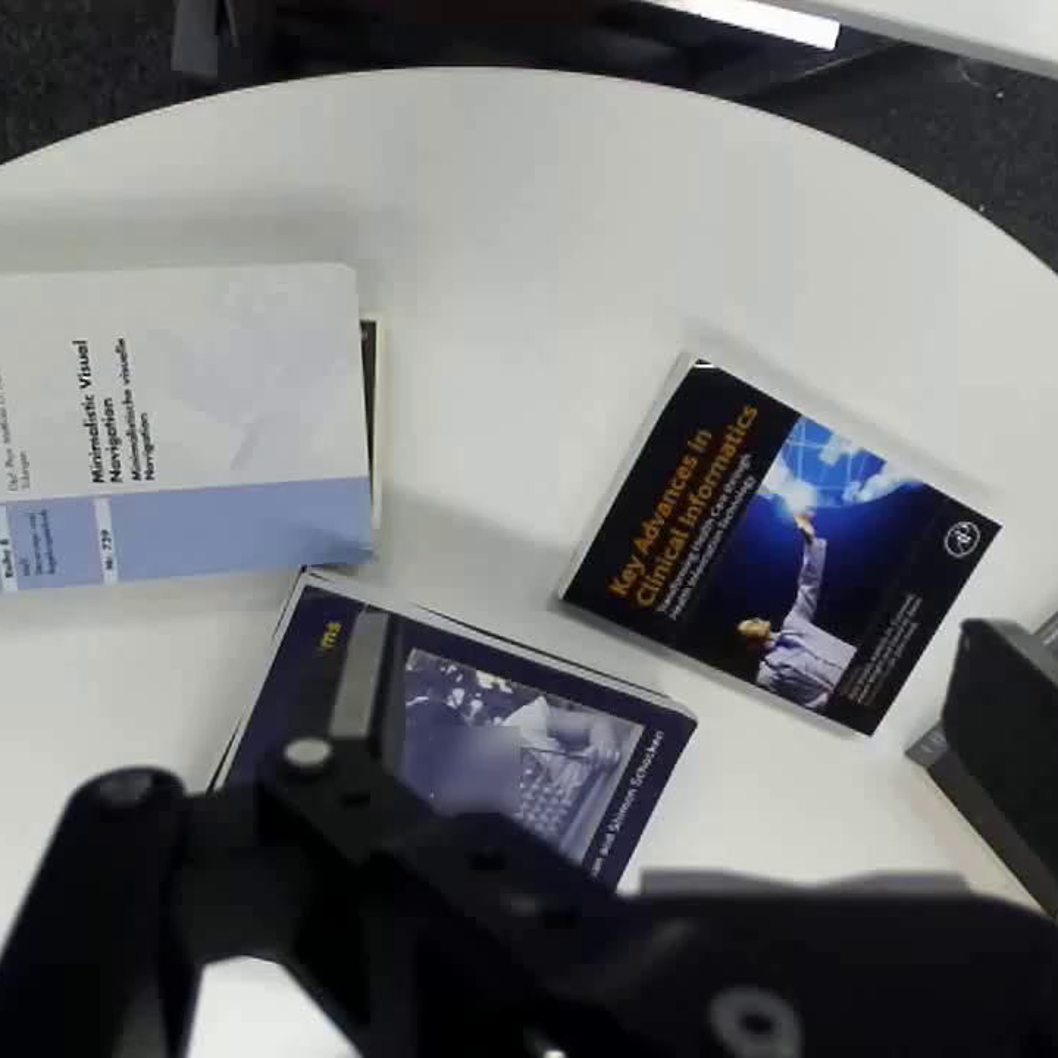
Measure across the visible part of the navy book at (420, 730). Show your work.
Real span: about 22.6 cm
Opposite edges: (267, 673), (649, 816)
Span in the image = sqrt((649 - 267)^2 + (816 - 673)^2) = 408 px
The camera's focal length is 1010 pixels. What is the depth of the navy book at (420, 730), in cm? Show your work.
Depth = focal length * real span / span in the image = 1010 * 22.6 / 408 = 55.9 cm
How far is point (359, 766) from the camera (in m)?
0.112
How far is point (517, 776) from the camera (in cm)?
53.8
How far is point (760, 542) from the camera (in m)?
0.579
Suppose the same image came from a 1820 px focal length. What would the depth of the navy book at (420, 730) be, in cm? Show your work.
Depth = focal length * real span / span in the image = 1820 * 22.6 / 408 = 100.8 cm
